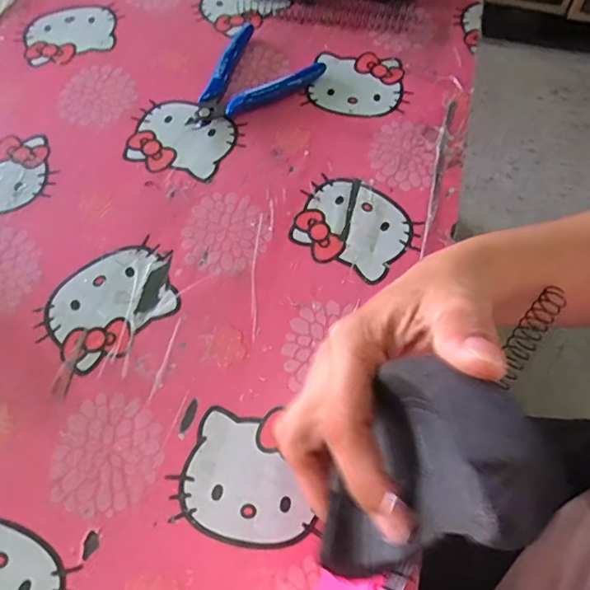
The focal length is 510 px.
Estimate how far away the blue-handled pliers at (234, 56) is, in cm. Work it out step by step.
Opposite edges: (233, 36), (315, 81)
True span across the line of sight ~ 7.5 cm
Span in pixels = sqrt((315 - 233)**2 + (81 - 36)**2) = 94 px
Depth = focal length * true span / span in pixels = 510 * 7.5 / 94 = 40.7 cm
